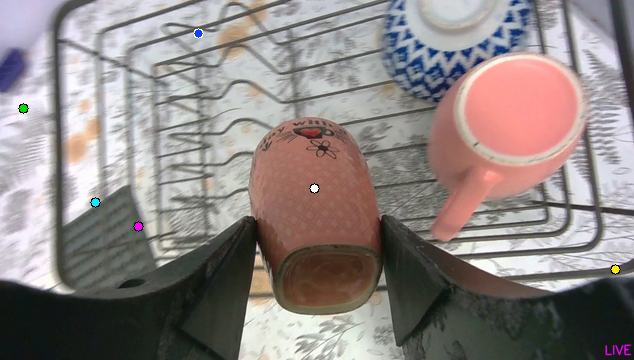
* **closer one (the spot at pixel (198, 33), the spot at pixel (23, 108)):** The spot at pixel (198, 33).
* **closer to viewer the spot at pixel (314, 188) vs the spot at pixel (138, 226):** The spot at pixel (314, 188).
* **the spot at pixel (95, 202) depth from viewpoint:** 0.41 m.
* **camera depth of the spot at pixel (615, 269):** 0.24 m.
